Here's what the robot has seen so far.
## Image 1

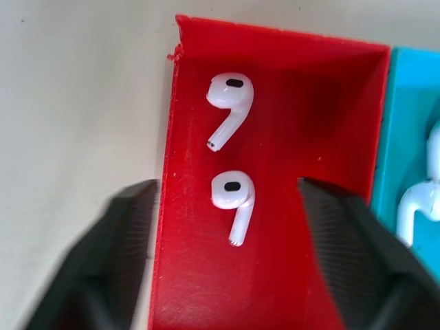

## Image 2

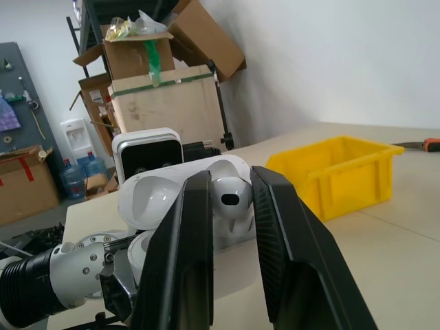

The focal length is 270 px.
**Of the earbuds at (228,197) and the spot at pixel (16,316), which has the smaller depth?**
the earbuds at (228,197)

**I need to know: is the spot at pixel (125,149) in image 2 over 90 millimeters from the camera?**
yep

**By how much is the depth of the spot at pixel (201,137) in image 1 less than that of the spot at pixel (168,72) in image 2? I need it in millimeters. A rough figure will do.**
853 millimeters

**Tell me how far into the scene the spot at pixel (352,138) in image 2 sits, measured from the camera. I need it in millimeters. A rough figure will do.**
452 millimeters

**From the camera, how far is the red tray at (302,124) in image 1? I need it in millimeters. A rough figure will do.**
138 millimeters

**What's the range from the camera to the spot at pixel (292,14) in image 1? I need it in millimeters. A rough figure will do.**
136 millimeters

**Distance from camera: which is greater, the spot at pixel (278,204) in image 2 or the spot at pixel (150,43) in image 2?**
the spot at pixel (150,43) in image 2

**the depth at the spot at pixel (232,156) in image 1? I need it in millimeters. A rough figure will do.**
142 millimeters

